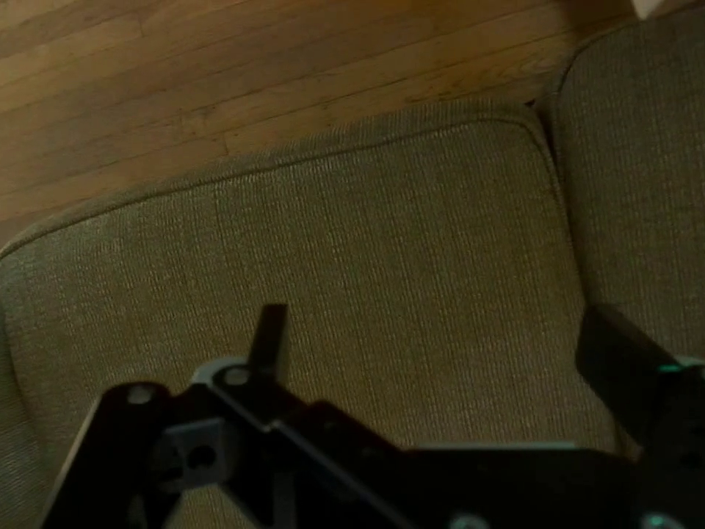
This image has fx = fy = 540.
Please tell me the depth of the sofa seat at (332, 243) as seen from the camera. I need it in centimetres. No need to be exact. -> roughly 43 centimetres
ok so the point at (560, 491) and the point at (292, 198), which one is further away from the camera in this shot -> the point at (292, 198)
Work out which of the point at (676, 471) and the point at (525, 390) is closer to the camera. -> the point at (676, 471)
Depth to the point at (312, 378), please. I need it in centimetres. No need to be exact. -> roughly 45 centimetres
Tell me the distance between the camera and the point at (116, 193). I need it in centimetres. No need to be exact. -> roughly 45 centimetres
